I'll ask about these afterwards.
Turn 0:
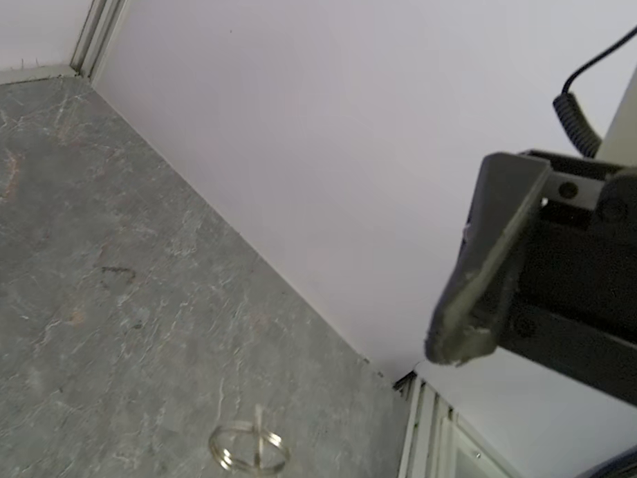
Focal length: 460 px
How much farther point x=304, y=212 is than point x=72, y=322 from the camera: 30 centimeters.
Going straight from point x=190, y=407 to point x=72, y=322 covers 14 centimeters.
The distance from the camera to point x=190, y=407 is 46 centimeters.
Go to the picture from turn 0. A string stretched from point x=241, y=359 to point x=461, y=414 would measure 43 centimeters.
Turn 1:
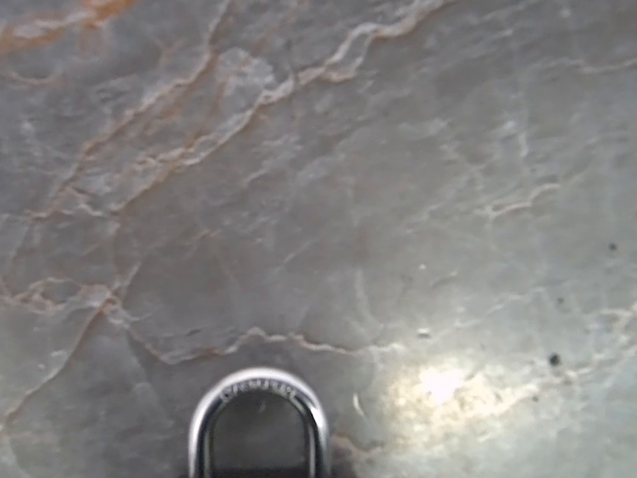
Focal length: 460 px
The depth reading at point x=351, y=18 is 8 centimeters.
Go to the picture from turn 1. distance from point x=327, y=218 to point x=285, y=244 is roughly 1 centimeter
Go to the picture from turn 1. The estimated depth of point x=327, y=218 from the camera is 9 centimeters.
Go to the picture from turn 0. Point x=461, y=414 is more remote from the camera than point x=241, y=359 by 25 centimeters.
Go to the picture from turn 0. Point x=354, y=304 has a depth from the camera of 76 centimeters.
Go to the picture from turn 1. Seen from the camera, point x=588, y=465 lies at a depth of 10 centimeters.
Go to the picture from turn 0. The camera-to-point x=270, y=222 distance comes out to 74 centimeters.
